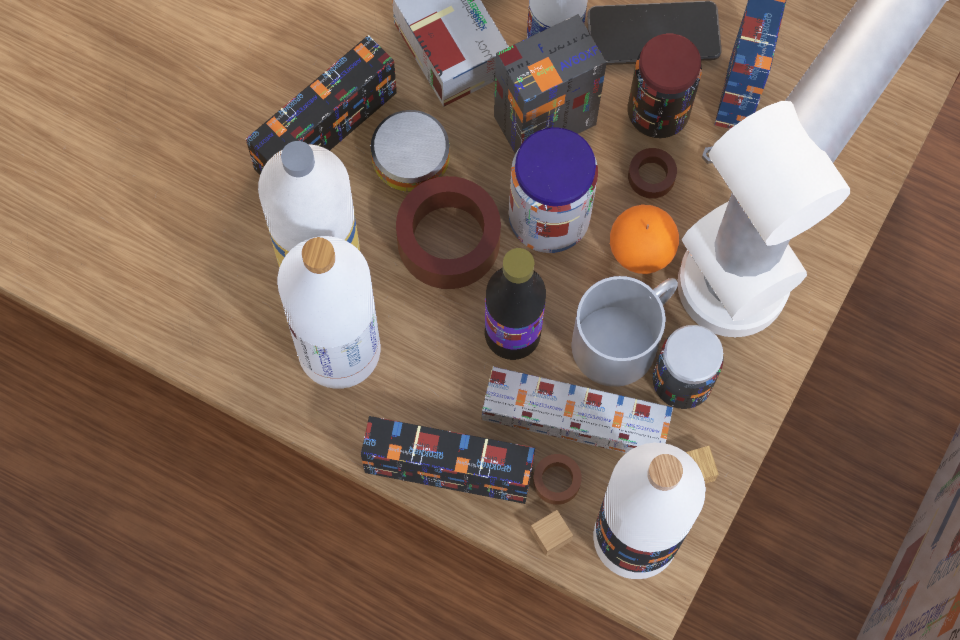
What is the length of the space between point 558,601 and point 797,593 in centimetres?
33.1

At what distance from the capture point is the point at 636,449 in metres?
1.788

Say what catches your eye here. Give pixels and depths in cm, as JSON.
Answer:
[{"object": "jar", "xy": [664, 85], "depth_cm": 201.1}, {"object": "box", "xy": [447, 459], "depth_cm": 193.8}]

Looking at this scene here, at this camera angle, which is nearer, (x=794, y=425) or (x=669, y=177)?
(x=669, y=177)

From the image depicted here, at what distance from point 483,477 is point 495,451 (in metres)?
0.029

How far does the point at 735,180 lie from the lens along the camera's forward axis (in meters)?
1.755

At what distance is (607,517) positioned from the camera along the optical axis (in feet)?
6.035

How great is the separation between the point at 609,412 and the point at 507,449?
0.127m

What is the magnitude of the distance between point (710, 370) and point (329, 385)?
1.314 ft

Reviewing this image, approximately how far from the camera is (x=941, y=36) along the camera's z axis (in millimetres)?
2175

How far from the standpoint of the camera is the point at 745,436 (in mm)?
2038

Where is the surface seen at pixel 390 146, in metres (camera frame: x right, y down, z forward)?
(-0.096, -0.187, 2.093)

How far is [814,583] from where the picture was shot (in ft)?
8.826

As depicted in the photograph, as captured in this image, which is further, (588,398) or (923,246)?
(923,246)

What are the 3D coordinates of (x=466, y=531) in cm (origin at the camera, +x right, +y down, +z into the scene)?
(-1.4, 21.8, 200.6)

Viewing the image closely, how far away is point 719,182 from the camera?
6.960 ft

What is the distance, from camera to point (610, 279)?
198.3 cm

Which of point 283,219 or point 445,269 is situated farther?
point 445,269
